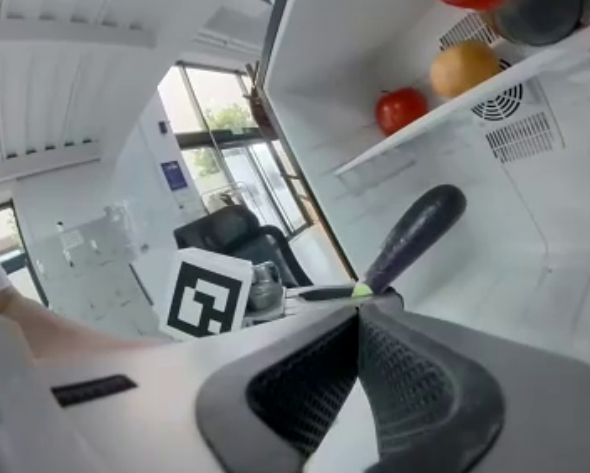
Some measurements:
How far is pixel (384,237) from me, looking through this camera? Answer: 37 cm.
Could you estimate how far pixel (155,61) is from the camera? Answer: 178 cm.
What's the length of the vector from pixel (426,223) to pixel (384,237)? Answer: 16 cm.
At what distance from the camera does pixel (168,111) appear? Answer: 379 cm.
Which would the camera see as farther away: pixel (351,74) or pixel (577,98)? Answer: Pixel (351,74).
